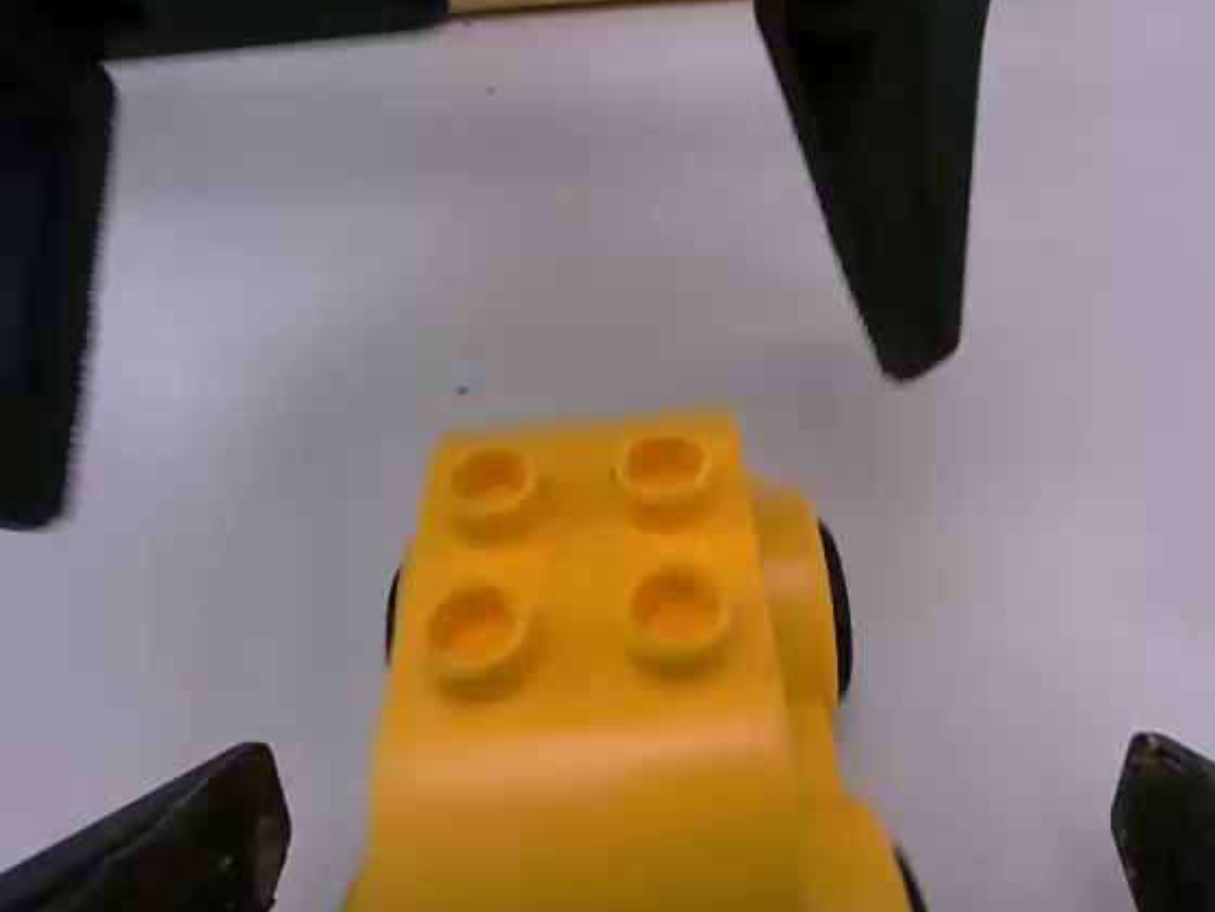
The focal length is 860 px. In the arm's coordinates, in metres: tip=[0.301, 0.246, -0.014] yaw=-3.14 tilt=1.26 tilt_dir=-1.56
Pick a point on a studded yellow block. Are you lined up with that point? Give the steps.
Studded yellow block: pixel (610, 806)
Where the gripper would land if it went straight down: (703, 787)
Error right in the image ≈ -0.006 m
Error up in the image ≈ -0.015 m
Image right, in the arm's axes = (cos(yaw), sin(yaw)) = (cos(-3.14), sin(-3.14)) = (-1.000, -0.002)
Image up, in the arm's axes = (-sin(yaw), cos(yaw)) = (0.002, -1.000)
Move = error right × image right + error up × image up = -0.006 × (-1.000, -0.002) + (-0.015) × (0.002, -1.000) = (0.006, 0.015) m
Target = tip + move = (0.301, 0.246) + (0.006, 0.015) = (0.307, 0.261) m
Length of the move = √(0.006² + 0.015²) = 0.016 m
Lined up (within 0.02 m)? 0.016 < 0.02, so yes
